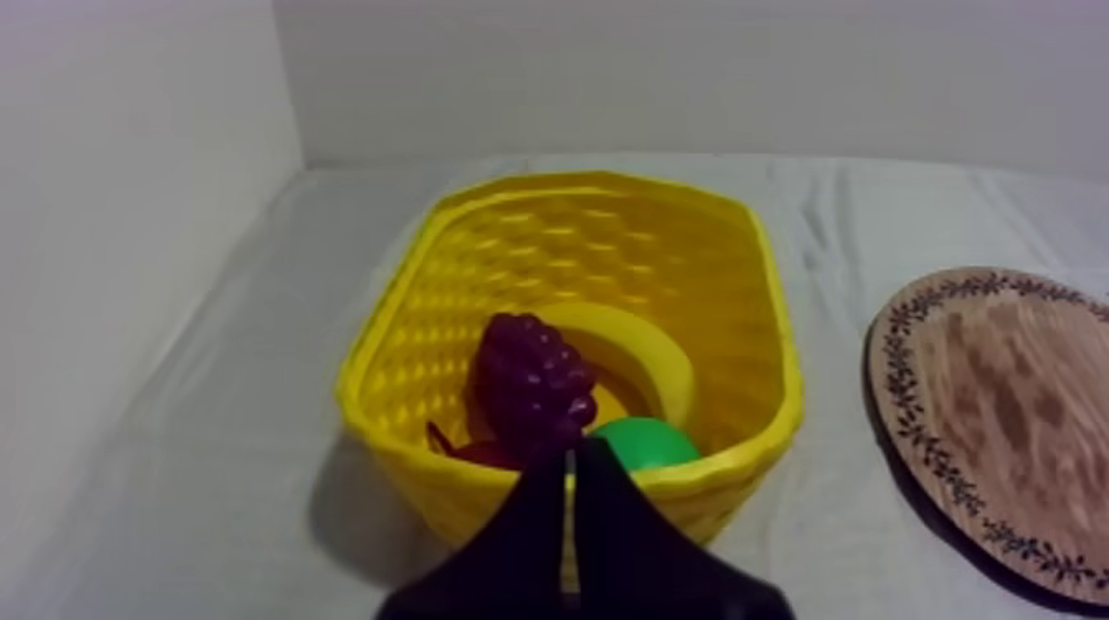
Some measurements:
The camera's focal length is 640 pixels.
(1) which direction does the round wooden board at (987, 340) need to be dragged to reach the green fruit at (649, 444), right or left?
[A] left [B] right
Solution: [A] left
(2) If the robot picked up the round wooden board at (987, 340), would it need to carry it left or right to reach the banana at (621, 343)?
[A] left [B] right
Solution: [A] left
(3) Does the banana at (621, 343) have a width above 0.02 m?
[A] No [B] Yes
Solution: [B] Yes
(4) The round wooden board at (987, 340) is the goal: which vertical direction on screen gets the green fruit at (649, 444) there?
[A] up [B] down
Solution: [A] up
(5) Against the banana at (621, 343), is the green fruit at (649, 444) down or up in the picture?
[A] down [B] up
Solution: [A] down
